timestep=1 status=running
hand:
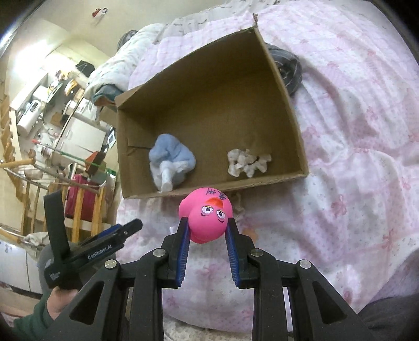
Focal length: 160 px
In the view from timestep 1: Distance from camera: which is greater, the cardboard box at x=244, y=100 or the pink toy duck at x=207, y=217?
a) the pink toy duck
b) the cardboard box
b
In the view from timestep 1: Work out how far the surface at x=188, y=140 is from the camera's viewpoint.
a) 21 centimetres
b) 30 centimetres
b
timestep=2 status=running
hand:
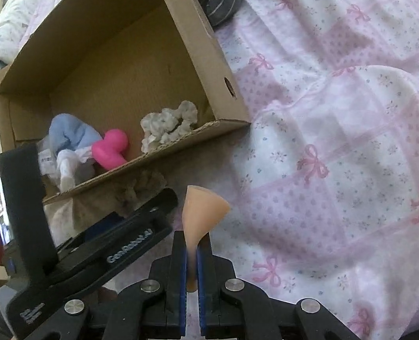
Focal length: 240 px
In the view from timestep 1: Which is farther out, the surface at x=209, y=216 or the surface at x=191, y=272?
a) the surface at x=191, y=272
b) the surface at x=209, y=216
a
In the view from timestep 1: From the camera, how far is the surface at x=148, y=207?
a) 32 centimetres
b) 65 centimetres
a
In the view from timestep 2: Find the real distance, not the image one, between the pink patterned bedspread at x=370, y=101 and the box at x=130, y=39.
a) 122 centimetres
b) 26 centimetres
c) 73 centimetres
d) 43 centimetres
b
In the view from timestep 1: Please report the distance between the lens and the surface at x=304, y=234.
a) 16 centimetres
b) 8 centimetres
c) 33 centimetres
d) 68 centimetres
a
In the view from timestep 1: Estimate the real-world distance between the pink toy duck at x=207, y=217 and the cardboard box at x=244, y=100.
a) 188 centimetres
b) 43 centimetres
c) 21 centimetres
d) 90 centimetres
c
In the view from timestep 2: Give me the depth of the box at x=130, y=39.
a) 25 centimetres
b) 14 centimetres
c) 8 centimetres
a
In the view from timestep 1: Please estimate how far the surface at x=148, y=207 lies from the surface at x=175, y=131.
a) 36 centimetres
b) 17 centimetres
b
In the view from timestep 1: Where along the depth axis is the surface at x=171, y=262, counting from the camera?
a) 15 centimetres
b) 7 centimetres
b
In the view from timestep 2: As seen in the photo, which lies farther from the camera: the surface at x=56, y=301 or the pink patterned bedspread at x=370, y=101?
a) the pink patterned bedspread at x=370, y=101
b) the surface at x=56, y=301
a
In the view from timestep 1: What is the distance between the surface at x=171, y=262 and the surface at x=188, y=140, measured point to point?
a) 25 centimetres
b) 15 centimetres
a
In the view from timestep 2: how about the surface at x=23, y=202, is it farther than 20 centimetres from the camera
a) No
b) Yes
a
